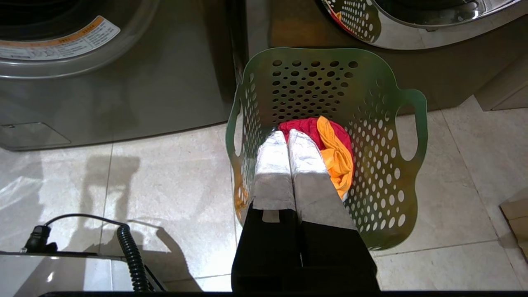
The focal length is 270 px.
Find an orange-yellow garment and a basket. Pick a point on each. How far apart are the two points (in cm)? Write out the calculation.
Orange-yellow garment: pixel (336, 155), depth ≈ 58.9 cm
Basket: pixel (303, 83), depth ≈ 61.5 cm
Offset across the image ≈ 18.0 cm
Depth offset = 61.5 - 58.9 = 2.6 cm
Distance = √(offset across the image² + depth offset²) = √(18.0² + 2.6²) = 18.2 cm
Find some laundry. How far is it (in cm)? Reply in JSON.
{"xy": [327, 133], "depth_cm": 64.9}
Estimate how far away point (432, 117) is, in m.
0.844
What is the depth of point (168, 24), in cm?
48.1
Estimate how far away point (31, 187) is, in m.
0.739
